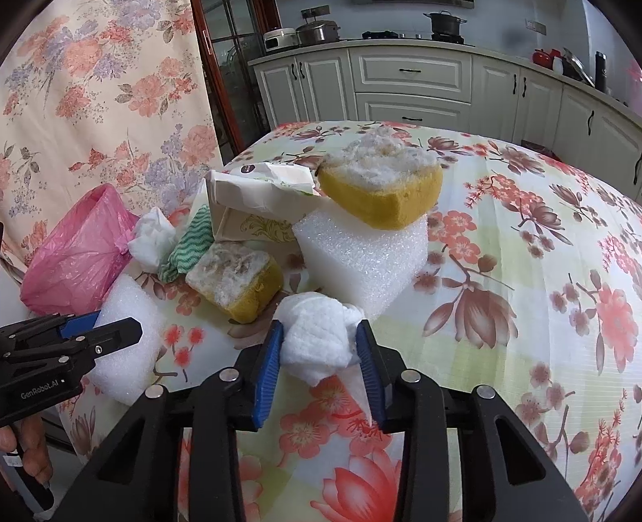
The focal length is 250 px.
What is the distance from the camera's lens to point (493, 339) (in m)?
0.126

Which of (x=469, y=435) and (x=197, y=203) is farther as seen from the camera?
(x=197, y=203)

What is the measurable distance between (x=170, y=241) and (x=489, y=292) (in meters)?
0.286

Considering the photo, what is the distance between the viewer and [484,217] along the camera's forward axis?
0.196 m

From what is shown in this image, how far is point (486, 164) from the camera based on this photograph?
0.257 m

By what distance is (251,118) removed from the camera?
1928 mm

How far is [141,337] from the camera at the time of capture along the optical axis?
145 mm

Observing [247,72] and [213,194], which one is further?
[247,72]

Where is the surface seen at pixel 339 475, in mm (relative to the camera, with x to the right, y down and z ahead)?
(10, 112, 96)

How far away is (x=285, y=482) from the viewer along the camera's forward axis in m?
0.097

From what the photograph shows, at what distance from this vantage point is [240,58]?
1548mm

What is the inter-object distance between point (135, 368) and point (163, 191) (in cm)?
55.7

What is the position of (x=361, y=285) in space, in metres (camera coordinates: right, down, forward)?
(0.020, 0.012, 0.123)

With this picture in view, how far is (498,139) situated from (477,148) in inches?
53.22

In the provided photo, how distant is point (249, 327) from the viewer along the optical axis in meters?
0.167

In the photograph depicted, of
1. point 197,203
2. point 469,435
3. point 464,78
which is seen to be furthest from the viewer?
point 464,78

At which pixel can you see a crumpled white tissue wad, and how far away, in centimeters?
(319,336), 10.7 centimeters

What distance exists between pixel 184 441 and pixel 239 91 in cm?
231.2
